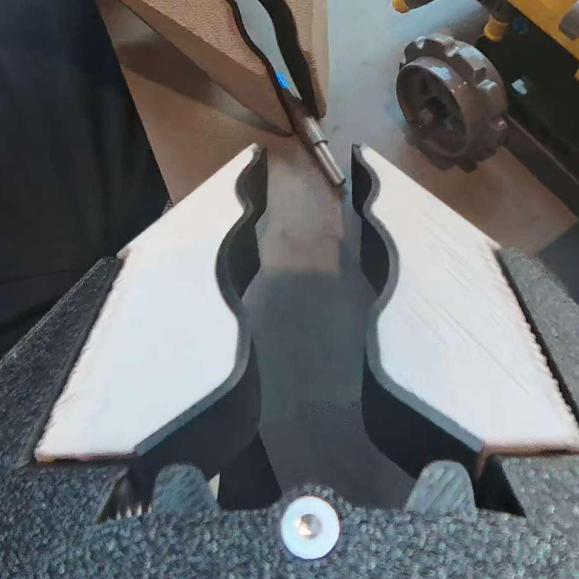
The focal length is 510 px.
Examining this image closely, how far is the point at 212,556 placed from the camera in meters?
0.055

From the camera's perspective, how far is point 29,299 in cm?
27.6

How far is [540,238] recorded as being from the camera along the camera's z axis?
148mm

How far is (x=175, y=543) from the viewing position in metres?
0.056

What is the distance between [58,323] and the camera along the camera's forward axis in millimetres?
84

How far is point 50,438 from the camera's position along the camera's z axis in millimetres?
70

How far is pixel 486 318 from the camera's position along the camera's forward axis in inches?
3.23
